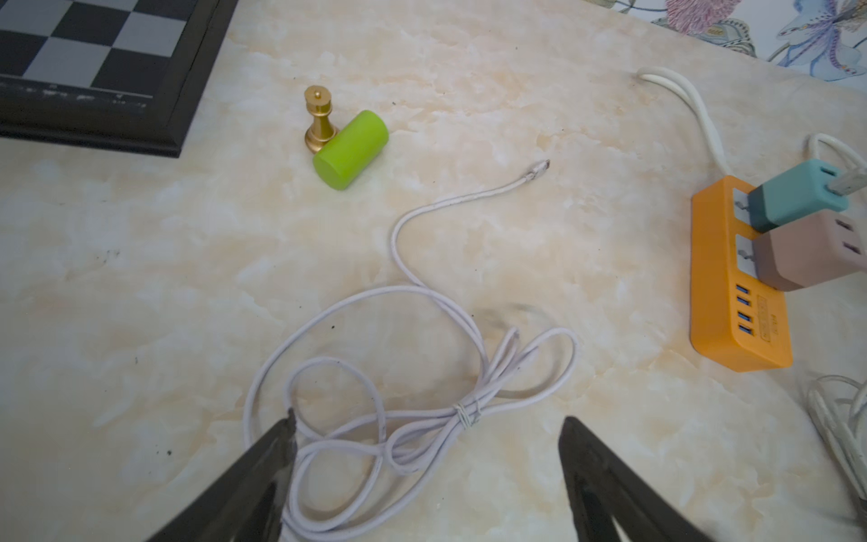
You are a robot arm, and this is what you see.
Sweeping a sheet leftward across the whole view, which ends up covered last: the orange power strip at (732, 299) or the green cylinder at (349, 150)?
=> the green cylinder
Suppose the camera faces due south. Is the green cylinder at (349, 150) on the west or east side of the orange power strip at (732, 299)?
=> east
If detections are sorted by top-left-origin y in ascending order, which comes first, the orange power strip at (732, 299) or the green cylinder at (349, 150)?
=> the green cylinder
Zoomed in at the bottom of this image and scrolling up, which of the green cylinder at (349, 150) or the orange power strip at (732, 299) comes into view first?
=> the orange power strip
